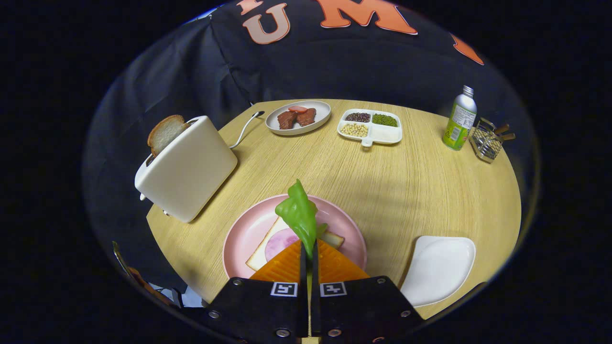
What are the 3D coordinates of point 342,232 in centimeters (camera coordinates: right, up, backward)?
(4.1, -8.1, -19.1)

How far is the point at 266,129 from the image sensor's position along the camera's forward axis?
18.15 inches

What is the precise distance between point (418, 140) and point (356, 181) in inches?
8.11

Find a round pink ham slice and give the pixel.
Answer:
[280,241]

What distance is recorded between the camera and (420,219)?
0.634 feet

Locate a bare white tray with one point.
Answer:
(440,267)

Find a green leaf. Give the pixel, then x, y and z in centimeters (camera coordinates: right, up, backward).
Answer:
(299, 212), at (-1.1, -3.7, -14.3)

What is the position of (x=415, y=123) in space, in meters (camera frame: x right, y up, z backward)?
(0.294, 0.175, -0.344)

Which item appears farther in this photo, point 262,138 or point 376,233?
point 262,138

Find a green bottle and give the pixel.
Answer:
(459, 119)

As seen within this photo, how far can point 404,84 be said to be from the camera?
15.72 inches

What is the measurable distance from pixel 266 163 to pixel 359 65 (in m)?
0.55

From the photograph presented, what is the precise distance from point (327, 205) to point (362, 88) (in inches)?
23.09

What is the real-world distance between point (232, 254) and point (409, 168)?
345 mm

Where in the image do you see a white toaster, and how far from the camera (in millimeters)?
[189, 167], 230 millimeters

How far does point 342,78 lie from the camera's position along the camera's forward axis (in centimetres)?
51.8

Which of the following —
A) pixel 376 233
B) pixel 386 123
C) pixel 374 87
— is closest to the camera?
pixel 376 233

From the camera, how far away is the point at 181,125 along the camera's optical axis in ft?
0.67

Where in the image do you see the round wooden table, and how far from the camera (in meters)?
(406,191), 0.231 meters

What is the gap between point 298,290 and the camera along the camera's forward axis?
0.200 ft

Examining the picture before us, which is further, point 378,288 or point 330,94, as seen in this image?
point 330,94

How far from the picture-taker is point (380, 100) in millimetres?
516

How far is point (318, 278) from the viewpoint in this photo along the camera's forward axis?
78 millimetres
